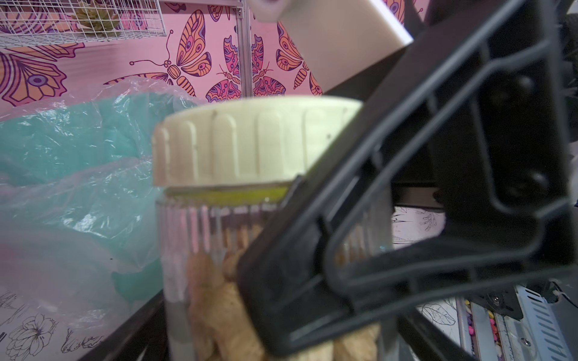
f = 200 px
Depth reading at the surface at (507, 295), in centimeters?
33.4 centimeters
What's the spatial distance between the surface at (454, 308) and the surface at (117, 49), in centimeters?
81.8 centimeters
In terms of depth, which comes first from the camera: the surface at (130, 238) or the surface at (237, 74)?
The surface at (130, 238)
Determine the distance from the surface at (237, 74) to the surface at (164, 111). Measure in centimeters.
56.0 centimeters
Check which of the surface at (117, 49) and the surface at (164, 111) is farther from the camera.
The surface at (117, 49)
